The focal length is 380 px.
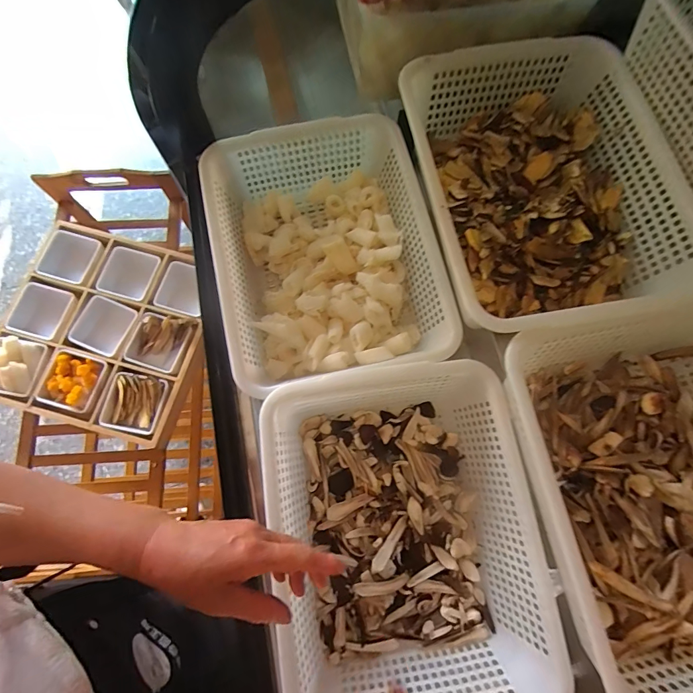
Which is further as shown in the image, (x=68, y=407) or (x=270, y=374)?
(x=68, y=407)

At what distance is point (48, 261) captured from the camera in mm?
687

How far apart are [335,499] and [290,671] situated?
0.186 metres

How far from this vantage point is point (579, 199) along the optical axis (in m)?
0.506

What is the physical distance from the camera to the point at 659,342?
471mm

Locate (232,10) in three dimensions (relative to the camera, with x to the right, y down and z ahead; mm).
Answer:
(-122, -359, 408)

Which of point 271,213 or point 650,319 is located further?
point 271,213

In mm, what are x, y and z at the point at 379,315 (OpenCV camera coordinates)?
(49, -47, 569)

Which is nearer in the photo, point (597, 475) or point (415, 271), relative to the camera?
point (597, 475)

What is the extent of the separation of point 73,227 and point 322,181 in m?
0.467

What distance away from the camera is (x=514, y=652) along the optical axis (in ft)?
1.478

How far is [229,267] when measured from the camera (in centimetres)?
53.2

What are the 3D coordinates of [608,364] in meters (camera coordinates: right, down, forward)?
(0.342, 0.023, 0.498)

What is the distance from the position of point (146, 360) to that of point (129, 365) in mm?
35

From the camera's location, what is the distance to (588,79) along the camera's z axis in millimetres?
524

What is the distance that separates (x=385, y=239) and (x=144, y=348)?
0.448 meters

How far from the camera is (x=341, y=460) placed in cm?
53.5

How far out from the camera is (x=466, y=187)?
510 millimetres

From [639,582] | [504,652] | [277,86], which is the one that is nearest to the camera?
[639,582]

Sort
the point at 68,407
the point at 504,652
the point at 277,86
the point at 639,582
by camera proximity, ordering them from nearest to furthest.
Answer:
1. the point at 639,582
2. the point at 504,652
3. the point at 68,407
4. the point at 277,86

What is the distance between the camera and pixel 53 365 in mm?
625

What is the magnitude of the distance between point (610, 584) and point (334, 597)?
31.4 centimetres

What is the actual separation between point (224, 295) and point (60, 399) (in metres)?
0.373
